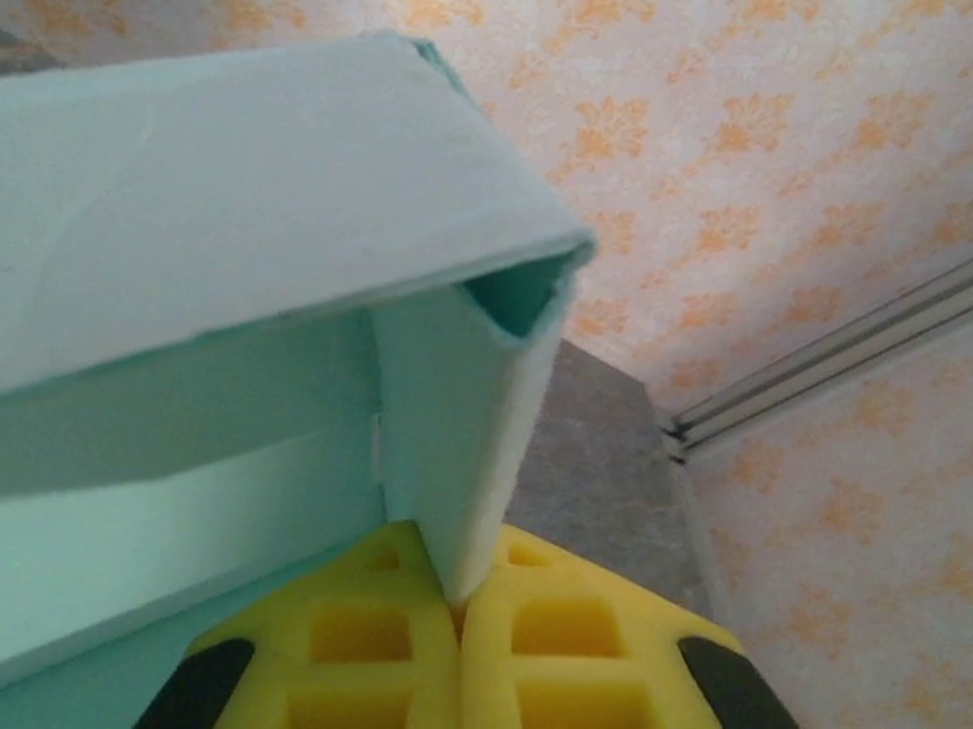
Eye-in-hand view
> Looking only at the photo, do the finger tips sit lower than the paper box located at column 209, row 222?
Yes.
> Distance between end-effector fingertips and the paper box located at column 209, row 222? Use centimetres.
6 cm.
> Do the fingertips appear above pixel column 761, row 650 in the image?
Yes.
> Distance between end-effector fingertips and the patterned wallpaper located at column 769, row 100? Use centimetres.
42 cm.
